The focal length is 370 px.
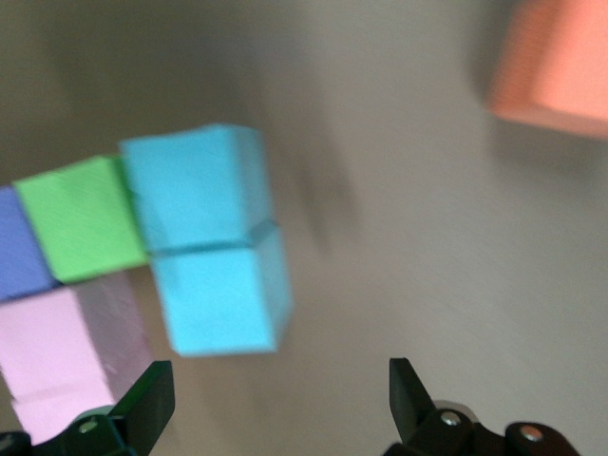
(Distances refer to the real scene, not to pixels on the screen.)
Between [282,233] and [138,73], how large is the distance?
0.475 feet

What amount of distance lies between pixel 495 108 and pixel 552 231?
0.285 ft

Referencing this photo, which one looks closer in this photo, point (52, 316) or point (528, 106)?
point (528, 106)

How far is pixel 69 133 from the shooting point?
0.260 m

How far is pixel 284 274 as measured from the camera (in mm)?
259

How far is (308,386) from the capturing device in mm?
279

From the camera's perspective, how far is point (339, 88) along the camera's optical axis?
0.232m

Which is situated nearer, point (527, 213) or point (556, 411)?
point (527, 213)

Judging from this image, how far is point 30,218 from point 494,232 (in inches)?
10.98

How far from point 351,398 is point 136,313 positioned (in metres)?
0.177

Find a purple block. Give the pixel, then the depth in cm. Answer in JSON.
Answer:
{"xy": [47, 334], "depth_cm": 21.9}

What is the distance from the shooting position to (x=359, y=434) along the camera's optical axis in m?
0.283

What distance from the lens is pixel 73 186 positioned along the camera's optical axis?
197mm

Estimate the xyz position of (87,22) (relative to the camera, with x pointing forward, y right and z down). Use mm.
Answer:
(242, -145, -138)

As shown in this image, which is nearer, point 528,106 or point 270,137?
point 528,106

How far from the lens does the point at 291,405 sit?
0.284m

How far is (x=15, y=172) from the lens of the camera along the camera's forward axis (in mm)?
271

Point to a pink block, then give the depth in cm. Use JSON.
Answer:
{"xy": [52, 356], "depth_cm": 22.2}

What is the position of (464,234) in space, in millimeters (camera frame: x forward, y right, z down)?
(241, 104, 3)

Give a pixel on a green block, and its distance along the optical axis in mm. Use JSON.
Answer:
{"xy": [82, 228], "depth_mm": 203}
